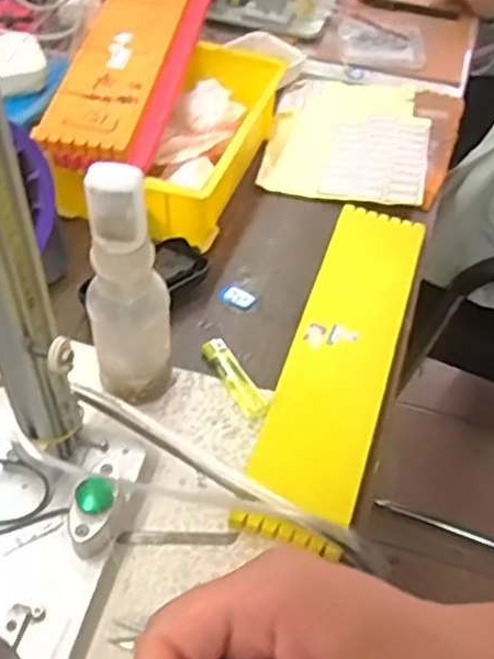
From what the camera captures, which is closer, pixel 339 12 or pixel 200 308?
pixel 200 308

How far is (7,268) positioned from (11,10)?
2.032ft

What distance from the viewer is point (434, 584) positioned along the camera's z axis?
1.254m

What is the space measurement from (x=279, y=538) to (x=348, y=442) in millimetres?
98

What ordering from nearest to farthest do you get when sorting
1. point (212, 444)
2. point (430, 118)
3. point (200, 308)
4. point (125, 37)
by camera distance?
point (212, 444) → point (200, 308) → point (125, 37) → point (430, 118)

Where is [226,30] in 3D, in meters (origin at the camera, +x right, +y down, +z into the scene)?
(-0.026, -0.377, 0.936)

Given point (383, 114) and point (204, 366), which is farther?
point (383, 114)

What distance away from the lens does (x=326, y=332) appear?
598mm

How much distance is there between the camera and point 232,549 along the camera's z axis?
0.484m

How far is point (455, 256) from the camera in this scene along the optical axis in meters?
0.870

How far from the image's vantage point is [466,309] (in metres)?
0.912

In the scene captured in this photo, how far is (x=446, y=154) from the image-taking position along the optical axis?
0.794m

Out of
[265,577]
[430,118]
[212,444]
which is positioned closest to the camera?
[265,577]

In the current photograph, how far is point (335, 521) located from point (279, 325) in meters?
0.192

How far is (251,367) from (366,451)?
115 millimetres

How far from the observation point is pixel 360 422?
1.814 feet

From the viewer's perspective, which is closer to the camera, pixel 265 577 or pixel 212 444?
pixel 265 577

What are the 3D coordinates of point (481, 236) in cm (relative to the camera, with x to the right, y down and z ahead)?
(27.1, -10.6, 84.2)

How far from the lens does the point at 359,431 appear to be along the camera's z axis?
548mm

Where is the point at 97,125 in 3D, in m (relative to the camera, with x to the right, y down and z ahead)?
(-0.128, -0.173, 0.624)

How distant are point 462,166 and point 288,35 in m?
0.271

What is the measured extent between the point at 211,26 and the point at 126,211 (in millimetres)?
591

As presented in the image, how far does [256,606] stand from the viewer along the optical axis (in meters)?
0.225
